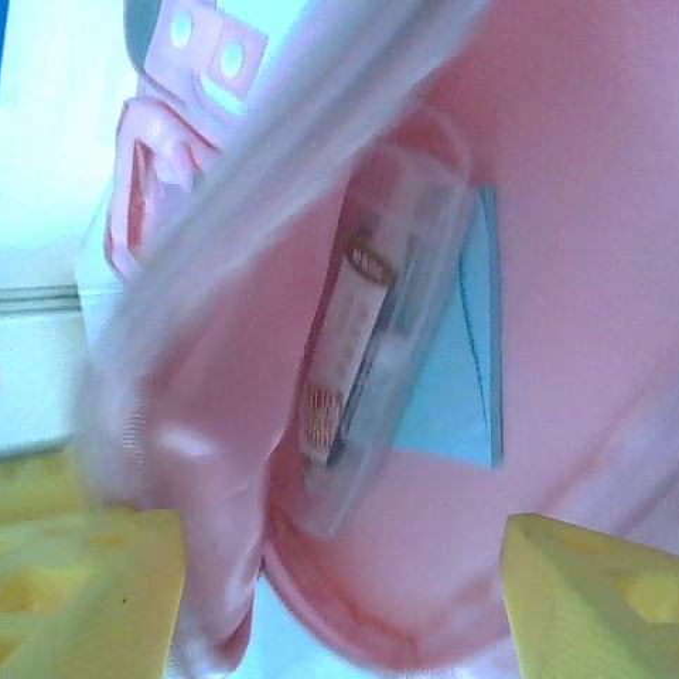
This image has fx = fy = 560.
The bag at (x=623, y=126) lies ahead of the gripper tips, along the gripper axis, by 76 mm.
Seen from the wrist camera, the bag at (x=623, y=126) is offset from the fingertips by 68 mm right.
